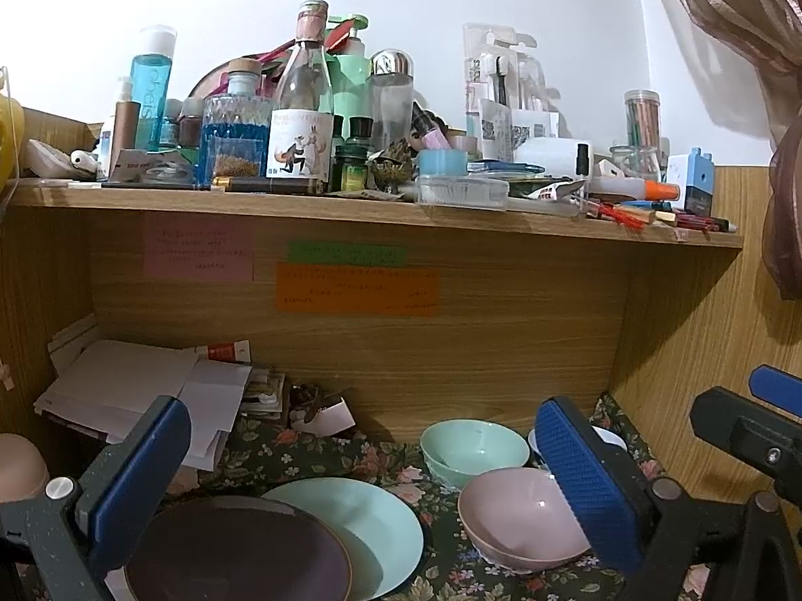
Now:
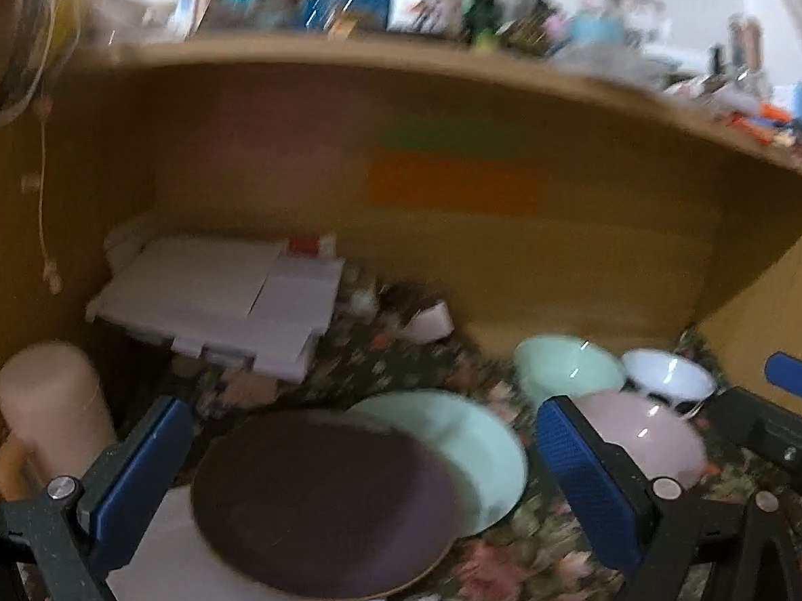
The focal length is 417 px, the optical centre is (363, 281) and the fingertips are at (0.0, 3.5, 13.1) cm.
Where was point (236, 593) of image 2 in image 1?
out of view
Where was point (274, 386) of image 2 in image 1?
[196, 475]
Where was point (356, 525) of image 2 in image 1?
[265, 590]
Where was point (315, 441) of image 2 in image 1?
[230, 520]
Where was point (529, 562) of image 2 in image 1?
out of view
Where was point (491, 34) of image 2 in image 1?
[359, 167]
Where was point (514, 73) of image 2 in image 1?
[372, 209]
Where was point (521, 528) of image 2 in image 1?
[418, 594]
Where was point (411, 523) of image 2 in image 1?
[311, 589]
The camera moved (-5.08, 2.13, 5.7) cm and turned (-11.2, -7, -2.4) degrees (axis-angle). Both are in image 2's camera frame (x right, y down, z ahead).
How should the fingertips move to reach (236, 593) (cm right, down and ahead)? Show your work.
In image 1: out of view, so can't triangulate
Estimated depth ≈ 21.3 cm
Right of the camera ≈ -8.6 cm
Down from the camera ≈ 21.1 cm
Offset = (right, down, depth) − fingertips = (-8.6, 21.1, 21.3) − (0.0, 3.5, 13.1) = (-8.6, 17.6, 8.2) cm
If I closed now, would that point be between the fingertips? no
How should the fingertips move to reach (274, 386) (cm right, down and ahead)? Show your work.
In image 1: (196, 475)
Lens distortion: too large to triangulate
Estimated depth ≈ 36.6 cm
Right of the camera ≈ -8.1 cm
Down from the camera ≈ 9.6 cm
Offset = (right, down, depth) − fingertips = (-8.1, 9.6, 36.6) − (0.0, 3.5, 13.1) = (-8.1, 6.1, 23.5) cm
If I closed now, would that point be between the fingertips? no
